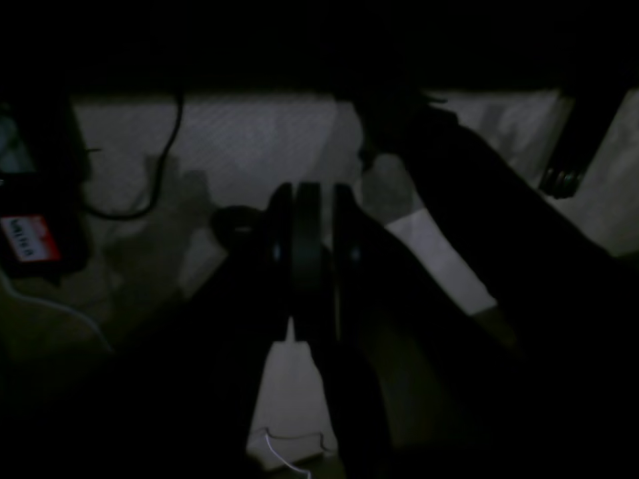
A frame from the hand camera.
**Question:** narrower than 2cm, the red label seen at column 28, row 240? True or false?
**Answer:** false

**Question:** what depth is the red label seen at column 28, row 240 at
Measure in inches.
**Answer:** 15.0in or so.

